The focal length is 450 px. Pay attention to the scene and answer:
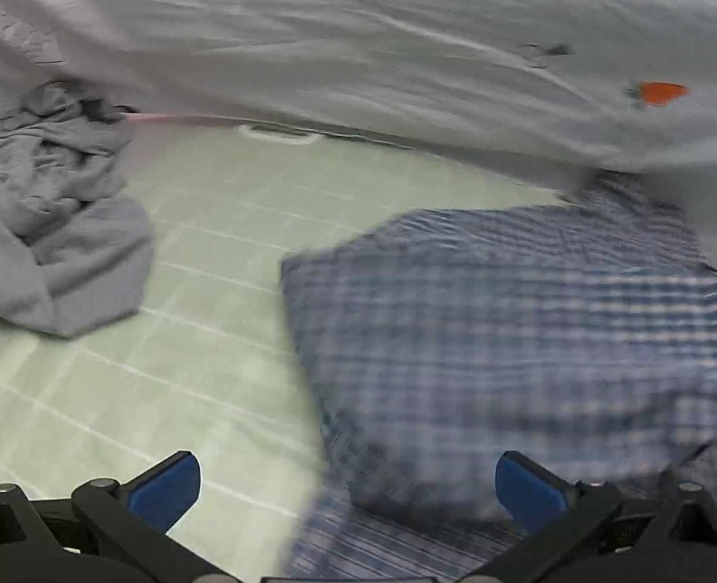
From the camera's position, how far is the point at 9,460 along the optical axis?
0.183 meters

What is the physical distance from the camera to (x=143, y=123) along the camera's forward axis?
475 mm

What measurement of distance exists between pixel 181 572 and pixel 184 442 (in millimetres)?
169

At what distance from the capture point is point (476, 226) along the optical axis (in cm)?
38.0

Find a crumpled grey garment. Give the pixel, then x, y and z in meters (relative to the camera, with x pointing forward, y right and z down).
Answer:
(23,236), at (0.269, -0.242, -0.049)

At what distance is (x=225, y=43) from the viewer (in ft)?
1.370

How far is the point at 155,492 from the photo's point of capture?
96mm

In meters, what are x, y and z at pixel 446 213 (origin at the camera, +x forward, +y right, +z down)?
(0.385, 0.075, -0.067)

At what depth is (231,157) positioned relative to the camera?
1.392 ft

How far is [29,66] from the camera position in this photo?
0.381 m

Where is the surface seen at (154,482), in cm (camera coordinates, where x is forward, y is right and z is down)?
(9.7, -5.0, 4.5)

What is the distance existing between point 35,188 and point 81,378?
16.4 cm

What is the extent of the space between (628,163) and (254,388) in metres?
0.426

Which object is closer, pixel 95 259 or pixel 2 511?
pixel 2 511

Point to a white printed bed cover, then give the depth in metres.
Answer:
(408, 31), 0.396 metres

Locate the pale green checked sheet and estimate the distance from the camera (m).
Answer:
(204, 296), 0.287 m

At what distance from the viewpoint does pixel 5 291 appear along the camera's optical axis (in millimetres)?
238

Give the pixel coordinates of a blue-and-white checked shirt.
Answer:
(529, 345)

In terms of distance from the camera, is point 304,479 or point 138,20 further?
point 138,20

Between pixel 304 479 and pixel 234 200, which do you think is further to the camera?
pixel 234 200

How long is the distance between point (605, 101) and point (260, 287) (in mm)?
374
